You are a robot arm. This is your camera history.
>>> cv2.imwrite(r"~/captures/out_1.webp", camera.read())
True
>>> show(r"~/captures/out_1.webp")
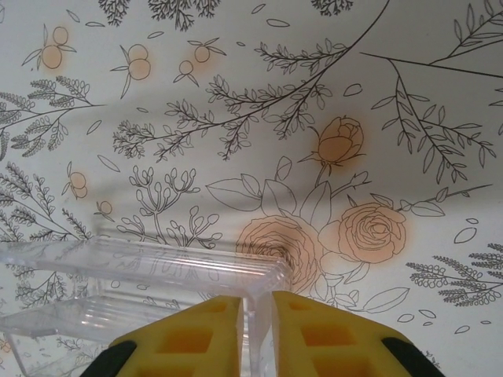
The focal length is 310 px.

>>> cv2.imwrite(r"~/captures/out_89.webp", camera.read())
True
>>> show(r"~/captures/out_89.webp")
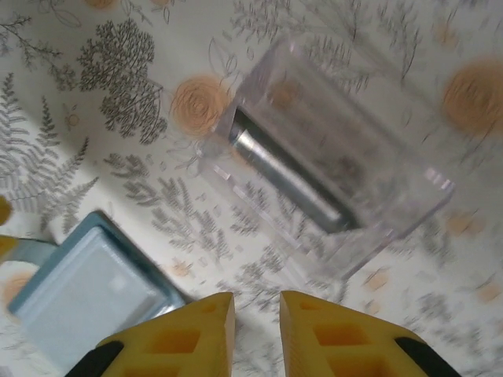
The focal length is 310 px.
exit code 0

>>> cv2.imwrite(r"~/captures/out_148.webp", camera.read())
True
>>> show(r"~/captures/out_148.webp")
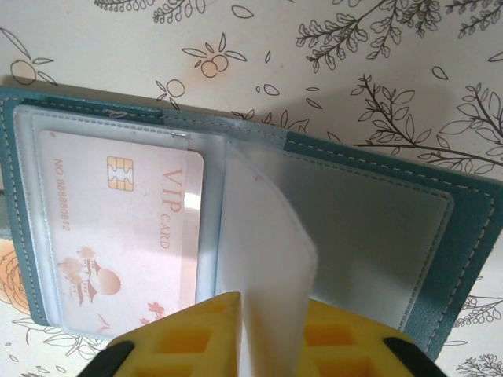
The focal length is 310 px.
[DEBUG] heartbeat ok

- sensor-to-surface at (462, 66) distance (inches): 3.5
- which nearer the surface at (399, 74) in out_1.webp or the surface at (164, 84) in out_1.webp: surface at (399, 74) in out_1.webp
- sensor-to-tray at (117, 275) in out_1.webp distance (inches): 5.8
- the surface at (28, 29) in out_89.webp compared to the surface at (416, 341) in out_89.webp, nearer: surface at (416, 341) in out_89.webp
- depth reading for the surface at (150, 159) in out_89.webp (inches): 8.2
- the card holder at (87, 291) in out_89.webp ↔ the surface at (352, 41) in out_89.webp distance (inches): 9.5
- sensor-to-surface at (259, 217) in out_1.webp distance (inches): 5.3
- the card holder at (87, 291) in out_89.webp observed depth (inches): 8.2
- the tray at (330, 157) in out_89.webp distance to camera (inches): 7.7
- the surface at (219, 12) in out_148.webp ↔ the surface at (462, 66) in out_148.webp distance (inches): 2.9
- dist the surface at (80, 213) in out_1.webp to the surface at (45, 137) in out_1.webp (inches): 1.7
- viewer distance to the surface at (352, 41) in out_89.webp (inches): 7.4
